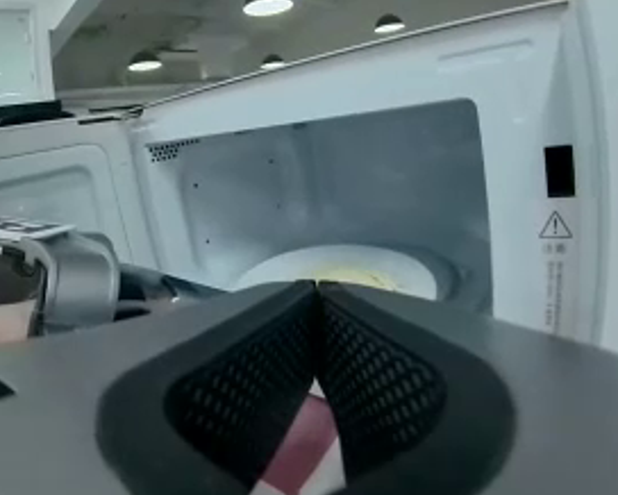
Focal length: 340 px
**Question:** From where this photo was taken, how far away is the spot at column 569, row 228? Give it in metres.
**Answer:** 0.129

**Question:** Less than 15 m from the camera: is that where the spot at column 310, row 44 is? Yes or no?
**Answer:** Yes

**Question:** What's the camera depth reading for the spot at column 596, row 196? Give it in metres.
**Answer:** 0.103

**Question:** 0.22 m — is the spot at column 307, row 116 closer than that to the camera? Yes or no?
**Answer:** Yes

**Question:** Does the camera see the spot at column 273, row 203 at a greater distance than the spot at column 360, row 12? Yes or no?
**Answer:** No

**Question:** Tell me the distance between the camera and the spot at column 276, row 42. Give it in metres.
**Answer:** 6.495

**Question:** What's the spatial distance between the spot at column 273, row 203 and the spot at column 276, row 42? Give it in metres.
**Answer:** 7.463

